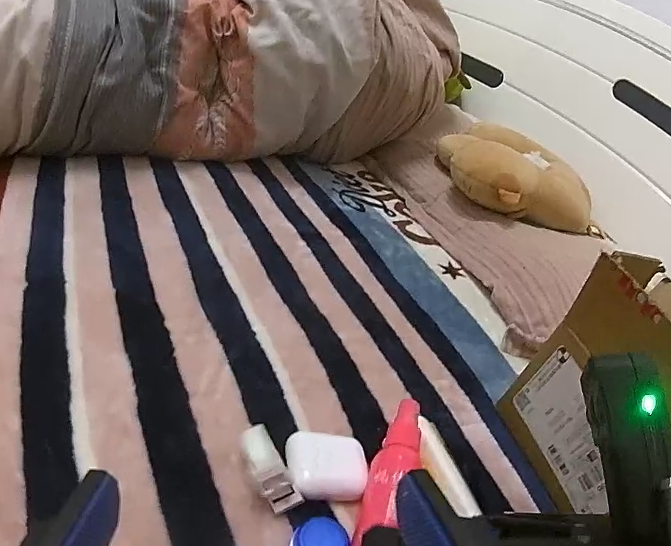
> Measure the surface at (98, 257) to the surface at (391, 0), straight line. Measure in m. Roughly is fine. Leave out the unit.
0.57
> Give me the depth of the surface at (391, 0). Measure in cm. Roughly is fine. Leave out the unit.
60
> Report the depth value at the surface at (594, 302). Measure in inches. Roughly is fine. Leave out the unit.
11
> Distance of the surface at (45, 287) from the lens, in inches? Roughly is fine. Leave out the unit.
11
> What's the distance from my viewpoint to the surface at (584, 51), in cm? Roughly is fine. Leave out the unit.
83
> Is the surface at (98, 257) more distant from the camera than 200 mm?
Yes.
